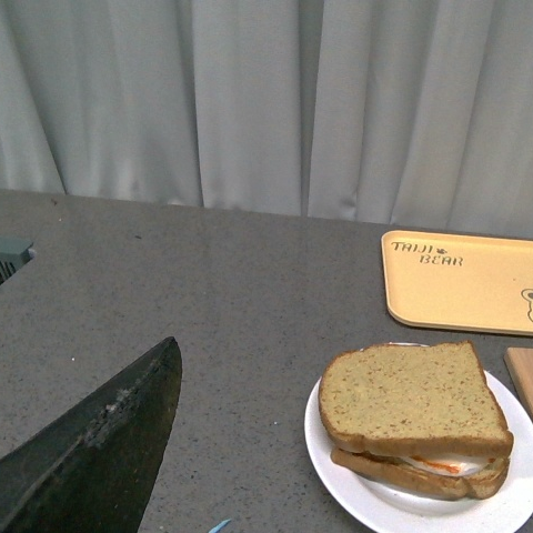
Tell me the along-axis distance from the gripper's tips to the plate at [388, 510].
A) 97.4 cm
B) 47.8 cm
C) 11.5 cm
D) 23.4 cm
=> C
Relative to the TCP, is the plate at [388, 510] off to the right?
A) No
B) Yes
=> B
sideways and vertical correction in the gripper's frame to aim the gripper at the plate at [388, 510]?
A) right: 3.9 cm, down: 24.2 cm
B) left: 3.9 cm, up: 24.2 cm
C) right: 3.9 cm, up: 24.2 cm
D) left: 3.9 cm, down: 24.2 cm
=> A
